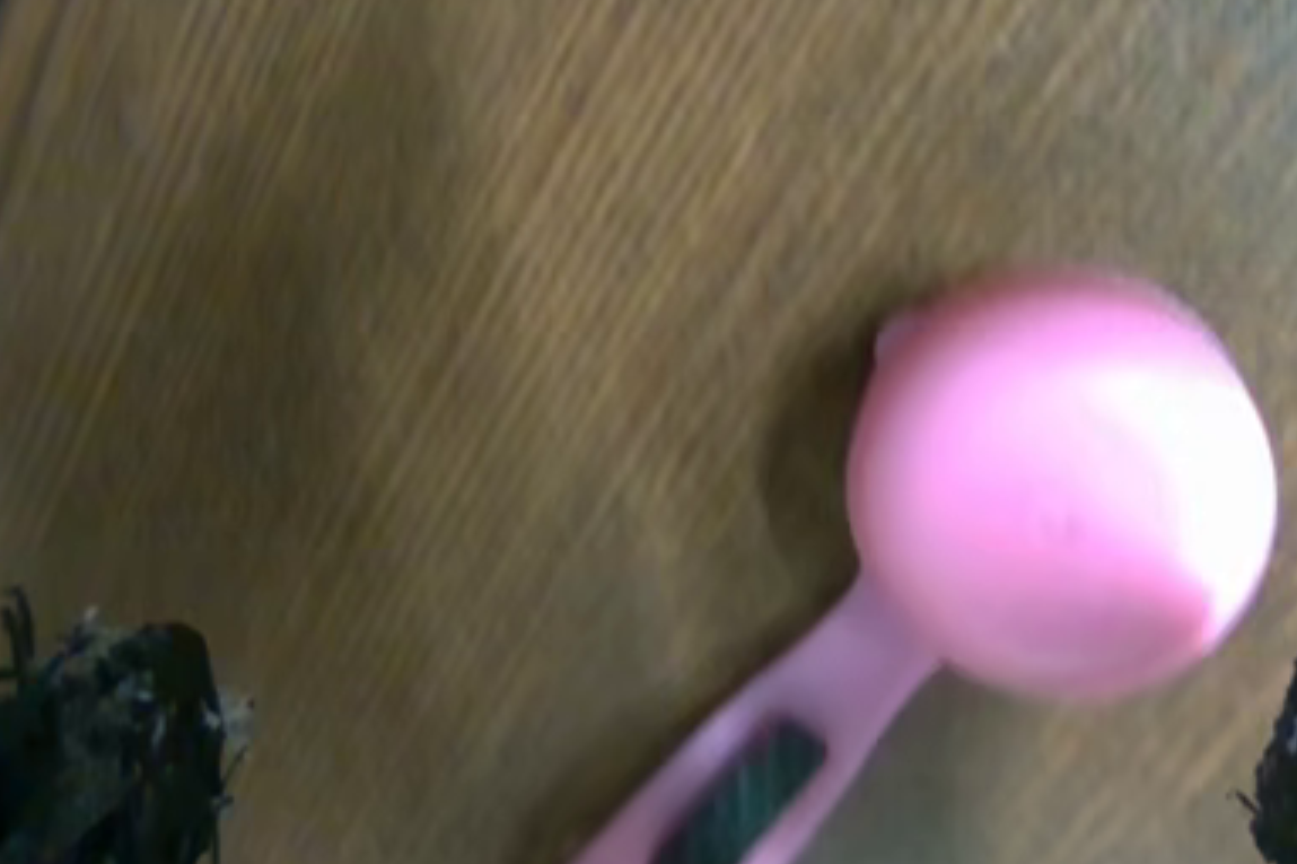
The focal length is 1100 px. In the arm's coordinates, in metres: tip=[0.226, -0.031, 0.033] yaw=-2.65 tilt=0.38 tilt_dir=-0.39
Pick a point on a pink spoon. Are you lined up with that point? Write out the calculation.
Pink spoon: at (1058, 479)
Where the gripper would land: (847, 521)
Gap right in the image: about 0.025 m
Gap up in the image: about 0.013 m
Image right, in the arm's axes = (cos(yaw), sin(yaw)) = (cos(-2.65), sin(-2.65)) = (-0.882, -0.472)
Image up, in the arm's axes = (-sin(yaw), cos(yaw)) = (0.472, -0.882)
Move = gap right * image right + gap up * image up = 0.025 * (-0.882, -0.472) + 0.013 * (0.472, -0.882) = (-0.016, -0.023) m
New position = tip + move = (0.226, -0.031) + (-0.016, -0.023) = (0.210, -0.054) m
Length of the move = sqrt((-0.016)^2 + (-0.023)^2) = 0.028 m
Lined up (within 0.02 m)? 0.028 >= 0.02, so no
